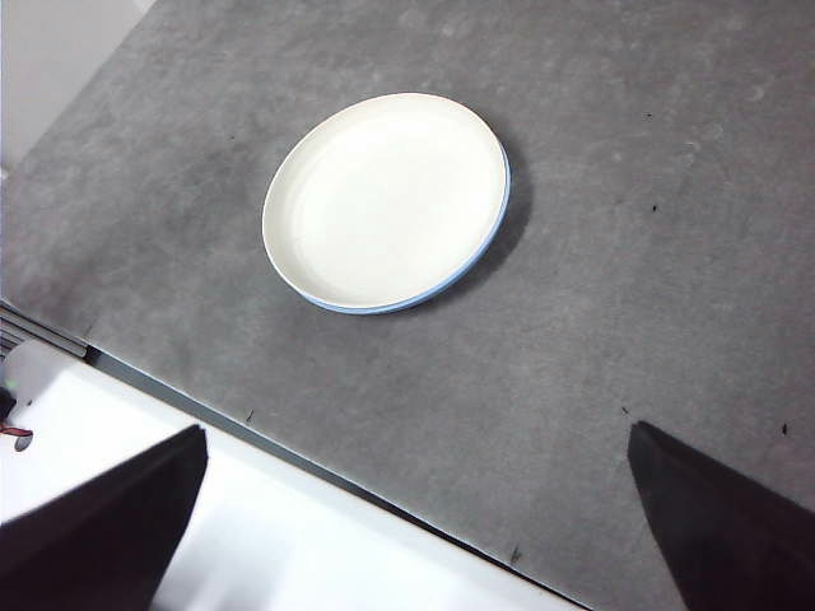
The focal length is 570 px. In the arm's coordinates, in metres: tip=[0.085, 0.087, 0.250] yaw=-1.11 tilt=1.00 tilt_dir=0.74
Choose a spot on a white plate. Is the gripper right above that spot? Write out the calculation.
White plate: pixel (386, 203)
Going straight down, the gripper lands at: (591, 583)
Offset right in the picture ≈ -0.118 m
Offset up in the picture ≈ 0.289 m
Picture right, in the arm's axes = (cos(yaw), sin(yaw)) = (cos(-1.11), sin(-1.11)) = (0.445, -0.896)
Picture up, in the arm's axes = (-sin(yaw), cos(yaw)) = (0.896, 0.445)
Move = offset right × picture right + offset up × picture up = -0.118 × (0.445, -0.896) + 0.289 × (0.896, 0.445) = (0.206, 0.234) m
Target = tip + move = (0.085, 0.087) + (0.206, 0.234) = (0.291, 0.321) m
Length of the move = √(0.206² + 0.234²) = 0.312 m
Lined up (within 0.02 m)? 0.312 ≥ 0.02, so no
